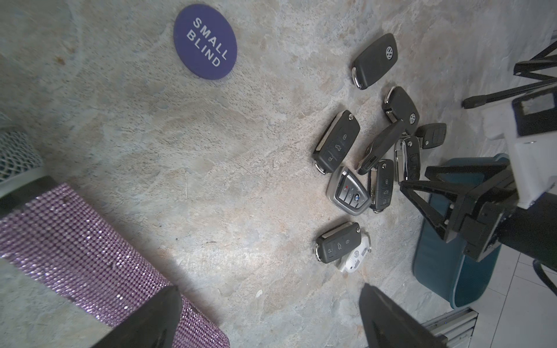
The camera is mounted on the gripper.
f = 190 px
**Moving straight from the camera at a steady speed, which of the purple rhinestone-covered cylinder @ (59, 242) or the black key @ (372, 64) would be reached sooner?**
the purple rhinestone-covered cylinder

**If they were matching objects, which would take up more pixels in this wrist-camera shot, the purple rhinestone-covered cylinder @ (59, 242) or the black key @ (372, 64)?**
the purple rhinestone-covered cylinder

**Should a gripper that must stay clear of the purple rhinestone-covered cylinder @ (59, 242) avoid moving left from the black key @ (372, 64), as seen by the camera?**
yes

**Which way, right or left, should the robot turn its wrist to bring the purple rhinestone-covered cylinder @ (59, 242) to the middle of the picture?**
left

